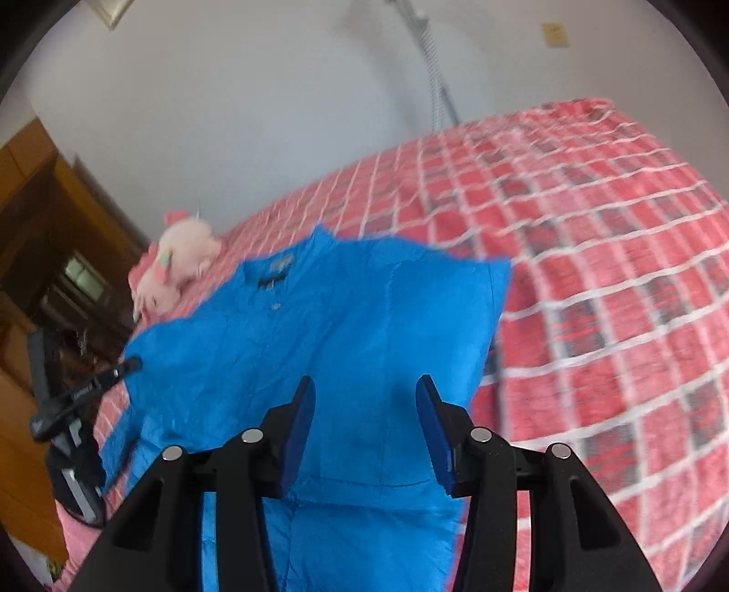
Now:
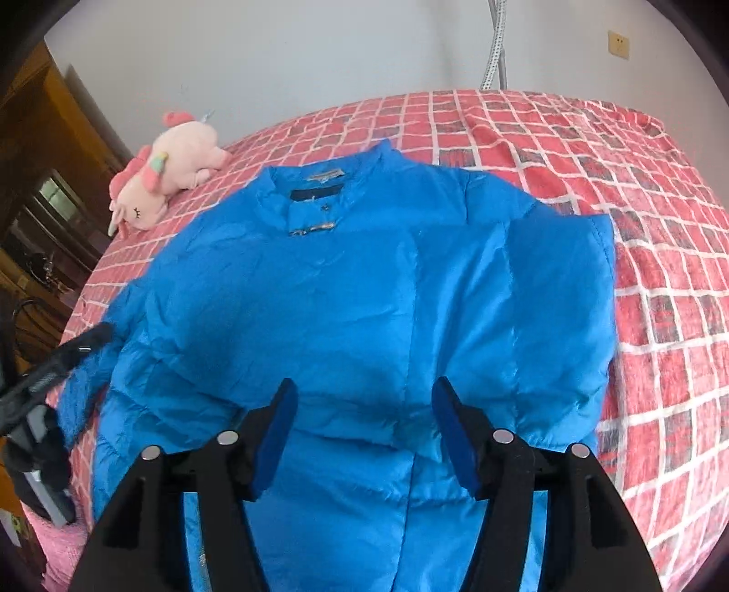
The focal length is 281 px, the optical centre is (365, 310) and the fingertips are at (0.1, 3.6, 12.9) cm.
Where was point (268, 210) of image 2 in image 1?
[242, 299]
